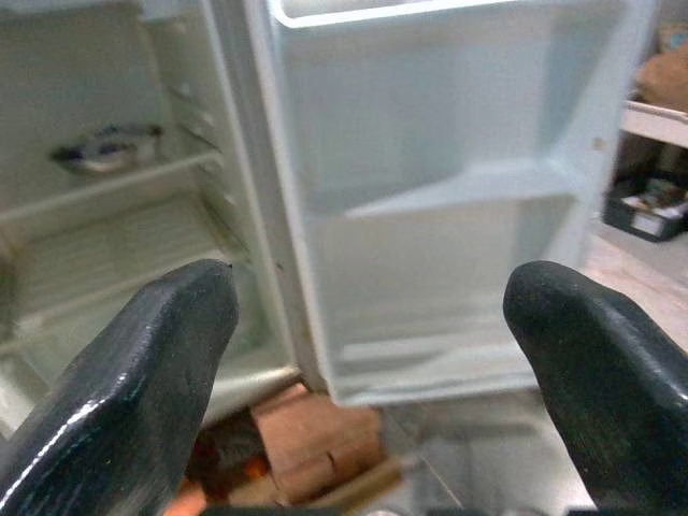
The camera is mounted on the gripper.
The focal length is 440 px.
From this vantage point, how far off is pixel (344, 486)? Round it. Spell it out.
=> Eighty centimetres
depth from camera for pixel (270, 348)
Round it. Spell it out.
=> Eighty-three centimetres
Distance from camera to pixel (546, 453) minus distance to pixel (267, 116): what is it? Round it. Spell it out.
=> Forty centimetres
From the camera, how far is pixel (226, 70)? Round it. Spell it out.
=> Forty-eight centimetres
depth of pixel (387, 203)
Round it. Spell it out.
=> Fifty centimetres
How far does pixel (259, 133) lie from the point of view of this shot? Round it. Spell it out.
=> Forty-nine centimetres
